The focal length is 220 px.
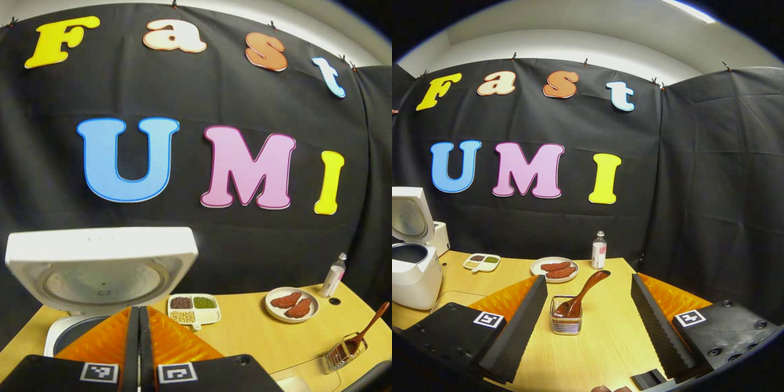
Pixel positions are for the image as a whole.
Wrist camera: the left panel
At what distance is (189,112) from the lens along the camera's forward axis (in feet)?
2.13

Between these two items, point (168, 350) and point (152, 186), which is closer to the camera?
point (168, 350)

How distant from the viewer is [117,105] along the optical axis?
23.61 inches

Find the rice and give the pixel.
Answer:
(297, 388)

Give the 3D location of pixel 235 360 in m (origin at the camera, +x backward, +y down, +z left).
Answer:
(-0.066, 0.076, -0.024)

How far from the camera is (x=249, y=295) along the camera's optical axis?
2.260 feet

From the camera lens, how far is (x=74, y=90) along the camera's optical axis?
0.56 metres

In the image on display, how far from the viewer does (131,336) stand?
0.305 ft

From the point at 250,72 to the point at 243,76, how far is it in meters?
0.04

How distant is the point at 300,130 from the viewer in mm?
718

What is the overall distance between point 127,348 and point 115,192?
24.00 inches

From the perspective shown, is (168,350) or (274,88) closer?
(168,350)

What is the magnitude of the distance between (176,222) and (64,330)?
1.619 ft

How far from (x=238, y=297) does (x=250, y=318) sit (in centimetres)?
12.4

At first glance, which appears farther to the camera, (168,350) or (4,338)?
(4,338)

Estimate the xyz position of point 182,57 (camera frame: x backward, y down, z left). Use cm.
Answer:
(-61.5, -55.1, 0.4)

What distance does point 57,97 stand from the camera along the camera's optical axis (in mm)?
544

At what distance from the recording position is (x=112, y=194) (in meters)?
0.64
